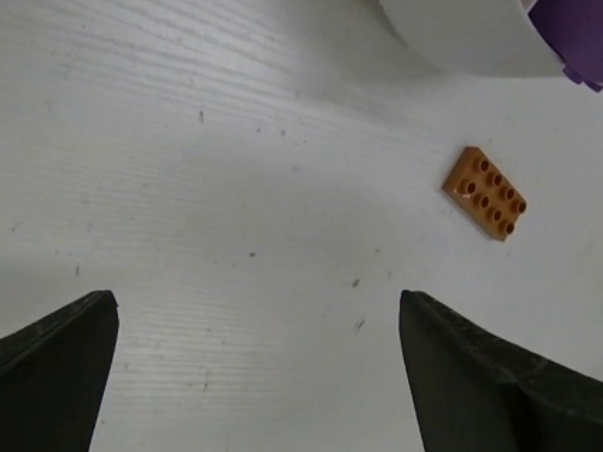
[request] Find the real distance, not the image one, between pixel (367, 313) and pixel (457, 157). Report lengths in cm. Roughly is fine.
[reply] 11
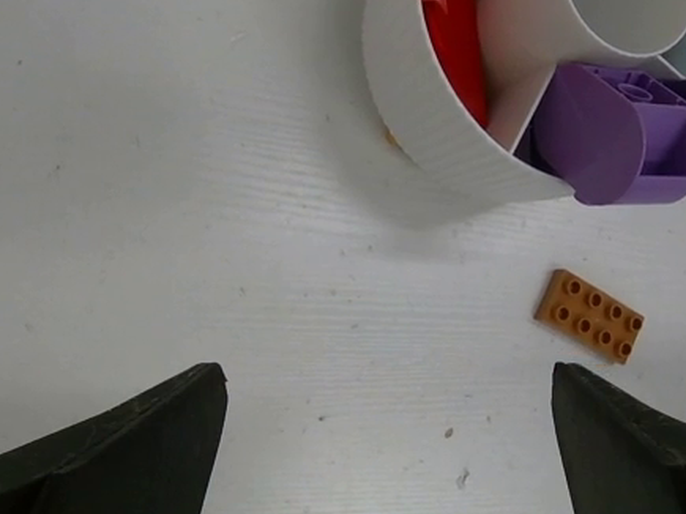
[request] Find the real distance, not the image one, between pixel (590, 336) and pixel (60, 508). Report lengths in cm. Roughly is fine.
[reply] 31
